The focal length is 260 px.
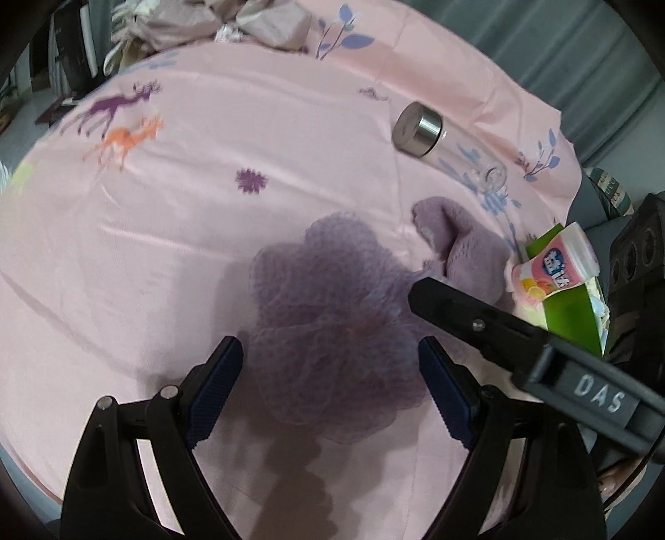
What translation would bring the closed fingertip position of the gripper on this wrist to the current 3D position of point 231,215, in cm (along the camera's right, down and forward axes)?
(-6.3, -7.0, 1.8)

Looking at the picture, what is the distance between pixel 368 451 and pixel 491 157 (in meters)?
0.348

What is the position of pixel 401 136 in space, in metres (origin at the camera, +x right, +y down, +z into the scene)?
(0.078, -0.155, 0.254)

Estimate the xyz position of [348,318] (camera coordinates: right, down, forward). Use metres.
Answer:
(0.007, 0.024, 0.127)

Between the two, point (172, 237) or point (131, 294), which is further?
point (172, 237)

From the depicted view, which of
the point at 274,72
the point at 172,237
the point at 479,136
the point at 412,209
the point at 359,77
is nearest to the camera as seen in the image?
the point at 172,237

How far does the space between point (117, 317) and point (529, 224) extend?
52.9cm

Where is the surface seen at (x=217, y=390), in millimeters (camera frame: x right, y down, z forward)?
(-44, 45, 82)

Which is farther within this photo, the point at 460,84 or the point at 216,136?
the point at 460,84

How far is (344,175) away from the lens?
0.204 meters

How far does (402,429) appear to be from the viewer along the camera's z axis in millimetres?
125

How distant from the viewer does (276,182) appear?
0.174 meters

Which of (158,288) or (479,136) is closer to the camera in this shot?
(158,288)

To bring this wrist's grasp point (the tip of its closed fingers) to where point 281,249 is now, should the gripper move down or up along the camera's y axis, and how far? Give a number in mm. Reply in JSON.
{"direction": "up", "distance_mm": 48}

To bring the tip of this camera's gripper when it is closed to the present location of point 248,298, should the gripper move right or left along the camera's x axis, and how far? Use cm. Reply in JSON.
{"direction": "left", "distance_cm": 4.5}

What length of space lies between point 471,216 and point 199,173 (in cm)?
21.3

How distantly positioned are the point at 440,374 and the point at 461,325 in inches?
0.84

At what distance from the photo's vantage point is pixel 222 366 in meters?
0.088

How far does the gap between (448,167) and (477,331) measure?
0.848 feet

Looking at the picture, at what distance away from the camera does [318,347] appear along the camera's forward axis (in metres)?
0.119

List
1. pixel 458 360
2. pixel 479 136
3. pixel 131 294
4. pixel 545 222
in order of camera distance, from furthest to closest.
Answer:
pixel 479 136, pixel 545 222, pixel 458 360, pixel 131 294

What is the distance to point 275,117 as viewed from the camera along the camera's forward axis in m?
0.209

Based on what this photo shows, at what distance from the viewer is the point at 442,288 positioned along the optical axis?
0.347ft

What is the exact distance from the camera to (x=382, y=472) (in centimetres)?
10.9

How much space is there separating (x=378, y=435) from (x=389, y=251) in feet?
0.390

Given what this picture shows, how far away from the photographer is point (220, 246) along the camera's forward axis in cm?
13.7

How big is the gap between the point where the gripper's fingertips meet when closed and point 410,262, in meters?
0.091
